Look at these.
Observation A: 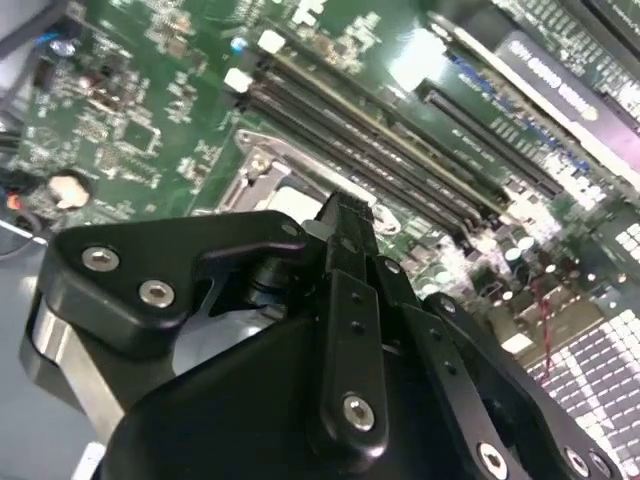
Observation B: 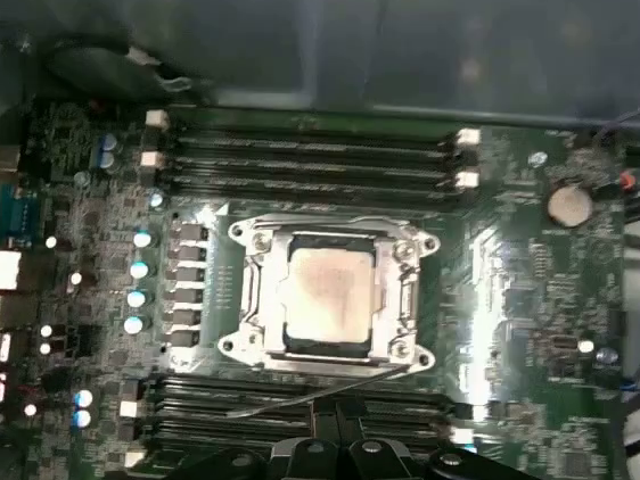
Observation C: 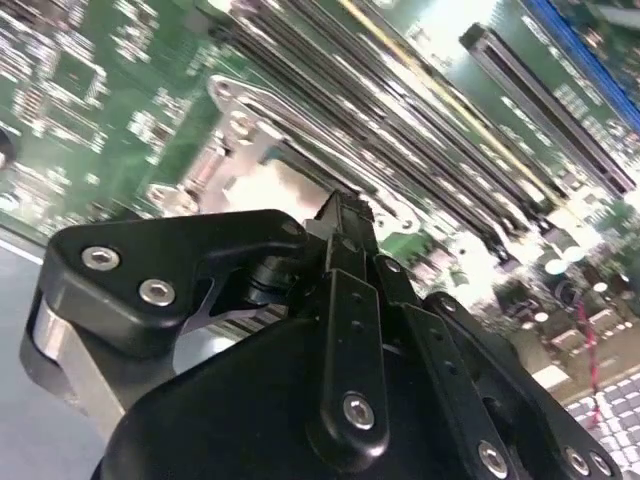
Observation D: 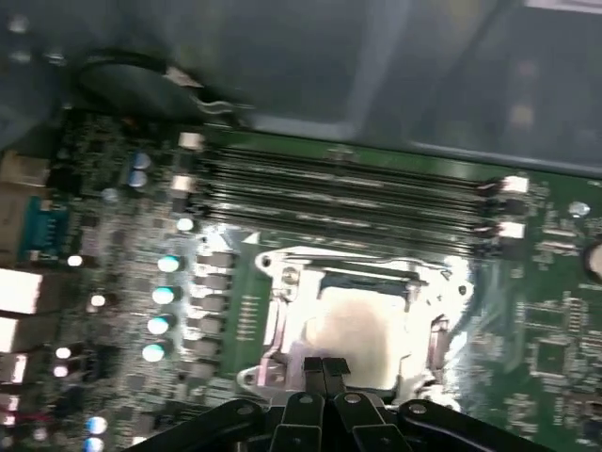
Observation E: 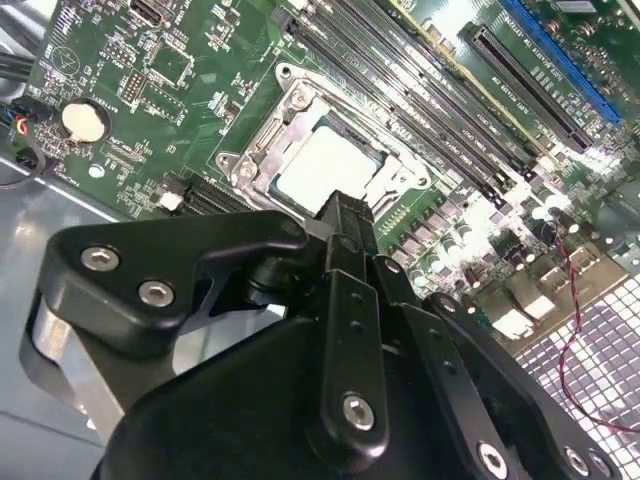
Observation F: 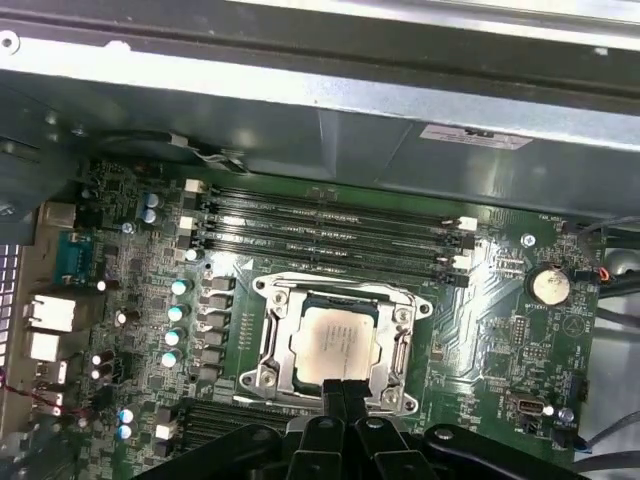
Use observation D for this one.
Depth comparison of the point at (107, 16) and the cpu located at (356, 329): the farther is the cpu located at (356, 329).
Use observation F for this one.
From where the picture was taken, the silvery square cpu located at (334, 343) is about 22 centimeters away.
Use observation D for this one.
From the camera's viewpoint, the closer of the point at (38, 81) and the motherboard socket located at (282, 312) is the point at (38, 81).
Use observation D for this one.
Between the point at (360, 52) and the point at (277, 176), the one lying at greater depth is the point at (277, 176).
